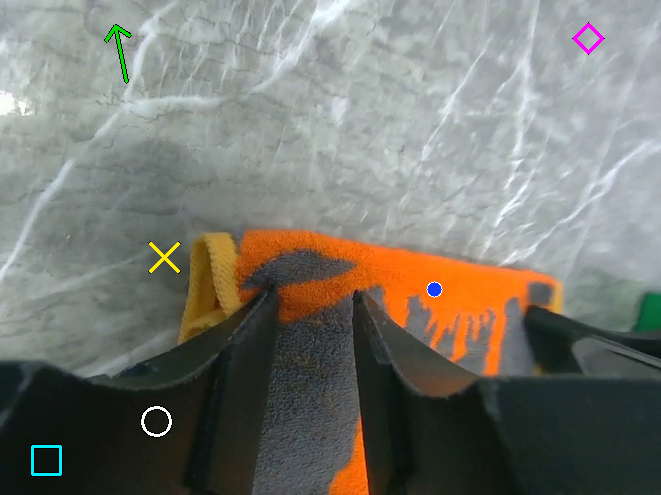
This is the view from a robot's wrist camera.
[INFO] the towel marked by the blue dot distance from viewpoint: 0.20 m
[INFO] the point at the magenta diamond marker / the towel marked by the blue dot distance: 0.20 m
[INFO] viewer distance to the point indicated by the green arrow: 0.11 m
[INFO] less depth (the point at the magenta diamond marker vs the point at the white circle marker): The point at the white circle marker
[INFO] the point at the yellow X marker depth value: 0.13 m
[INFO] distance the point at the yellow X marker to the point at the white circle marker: 0.09 m
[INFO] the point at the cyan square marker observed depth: 0.04 m
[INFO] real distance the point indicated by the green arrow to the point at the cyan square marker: 0.12 m
